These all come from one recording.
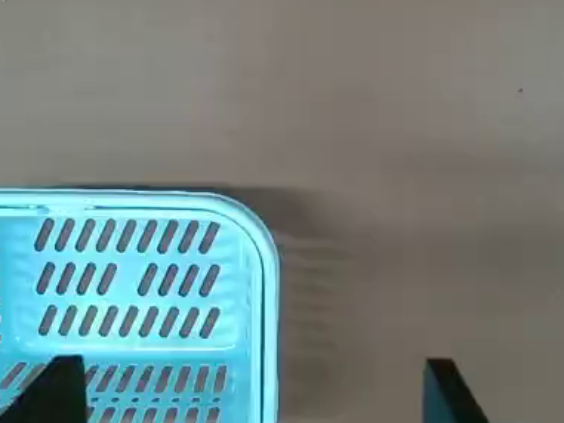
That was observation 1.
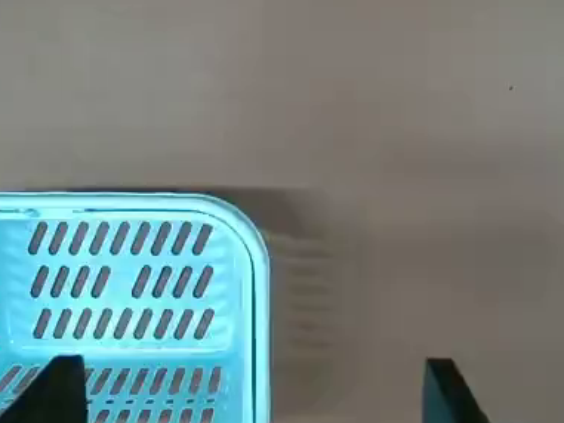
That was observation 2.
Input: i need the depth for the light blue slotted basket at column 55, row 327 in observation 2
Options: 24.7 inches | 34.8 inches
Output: 24.7 inches
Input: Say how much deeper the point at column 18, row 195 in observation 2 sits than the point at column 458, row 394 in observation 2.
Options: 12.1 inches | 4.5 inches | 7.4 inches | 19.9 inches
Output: 12.1 inches
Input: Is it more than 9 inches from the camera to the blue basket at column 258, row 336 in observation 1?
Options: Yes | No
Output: Yes
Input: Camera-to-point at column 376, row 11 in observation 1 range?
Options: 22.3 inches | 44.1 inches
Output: 22.3 inches
